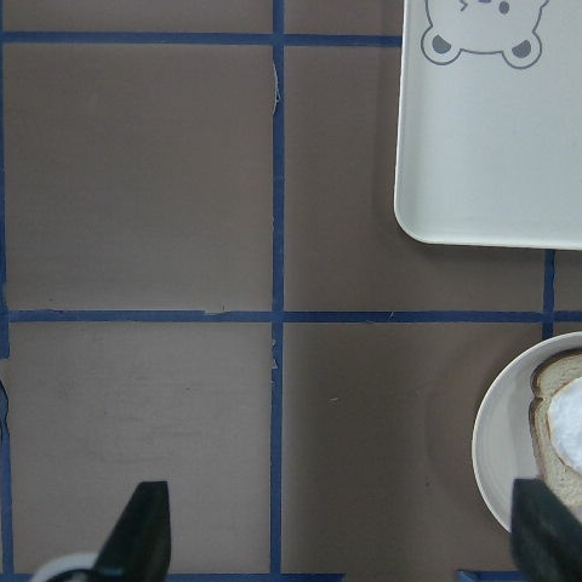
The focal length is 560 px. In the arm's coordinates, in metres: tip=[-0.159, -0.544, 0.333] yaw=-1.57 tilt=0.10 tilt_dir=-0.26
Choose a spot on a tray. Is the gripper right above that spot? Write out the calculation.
Tray: pixel (537, 142)
Going straight down, the gripper lands at: (299, 353)
Error right in the picture ≈ 0.209 m
Error up in the picture ≈ 0.181 m
Picture right, in the arm's axes = (cos(yaw), sin(yaw)) = (cos(-1.57), sin(-1.57)) = (0.001, -1.000)
Picture up, in the arm's axes = (-sin(yaw), cos(yaw)) = (1.000, 0.001)
Move = error right × picture right + error up × picture up = 0.209 × (0.001, -1.000) + 0.181 × (1.000, 0.001) = (0.181, -0.209) m
Target = tip + move = (-0.159, -0.544) + (0.181, -0.209) = (0.022, -0.753) m
Length of the move = √(0.181² + (-0.209)²) = 0.276 m
Lined up (within 0.02 m)? 0.276 ≥ 0.02, so no
